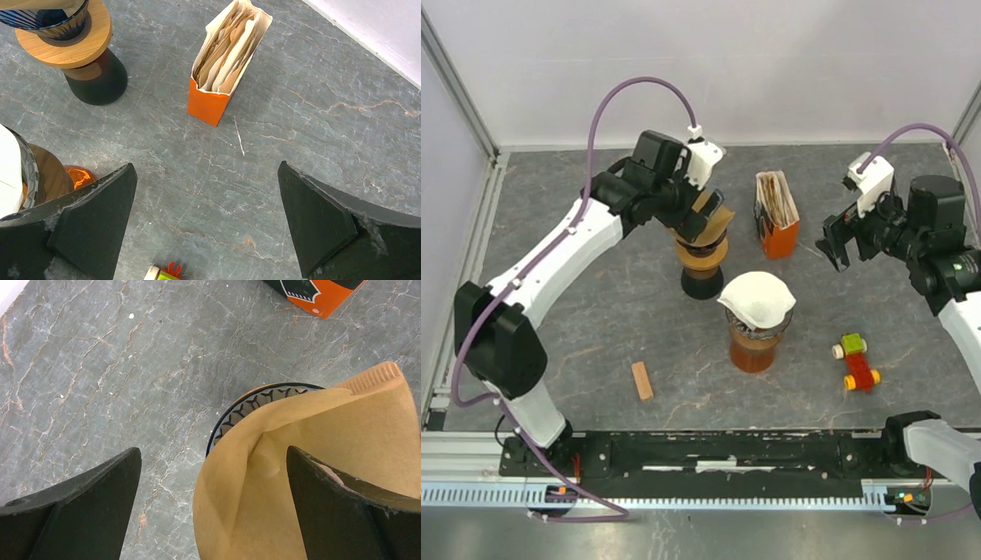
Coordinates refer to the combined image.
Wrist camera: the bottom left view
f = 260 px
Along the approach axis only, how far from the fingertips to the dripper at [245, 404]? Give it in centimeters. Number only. 1.6
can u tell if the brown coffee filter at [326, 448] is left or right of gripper right
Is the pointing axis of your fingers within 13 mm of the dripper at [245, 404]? no
